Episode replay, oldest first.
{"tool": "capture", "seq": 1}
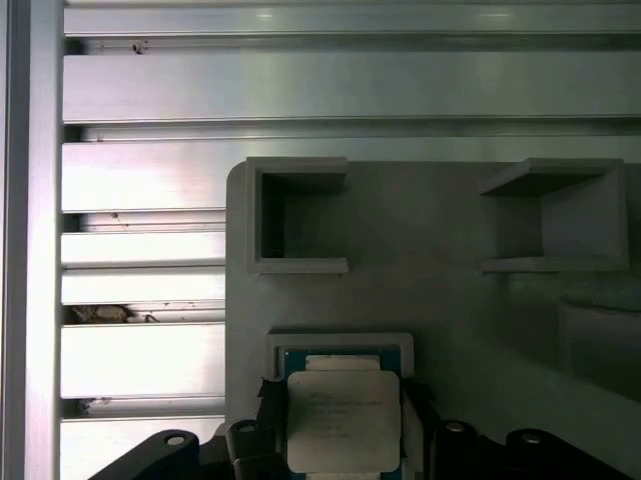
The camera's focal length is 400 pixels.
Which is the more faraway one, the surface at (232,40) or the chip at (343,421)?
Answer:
surface at (232,40)
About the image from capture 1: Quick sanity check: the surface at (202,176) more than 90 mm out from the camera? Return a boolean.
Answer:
true
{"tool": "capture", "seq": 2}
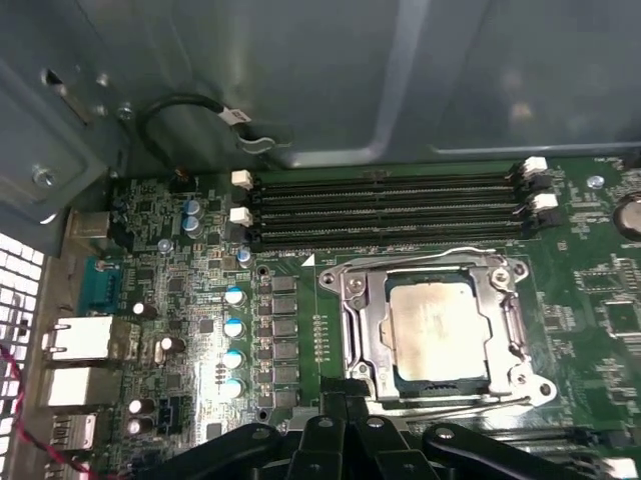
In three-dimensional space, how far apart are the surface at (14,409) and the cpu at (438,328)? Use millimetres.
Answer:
172
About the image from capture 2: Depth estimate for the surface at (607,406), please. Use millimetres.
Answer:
177
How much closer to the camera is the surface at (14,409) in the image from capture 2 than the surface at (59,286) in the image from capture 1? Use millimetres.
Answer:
27
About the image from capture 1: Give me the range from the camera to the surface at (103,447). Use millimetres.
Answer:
166
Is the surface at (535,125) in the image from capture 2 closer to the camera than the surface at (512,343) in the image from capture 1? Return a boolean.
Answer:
false
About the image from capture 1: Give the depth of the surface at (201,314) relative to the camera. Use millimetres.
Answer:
171
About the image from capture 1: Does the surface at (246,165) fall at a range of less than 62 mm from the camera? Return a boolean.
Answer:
false
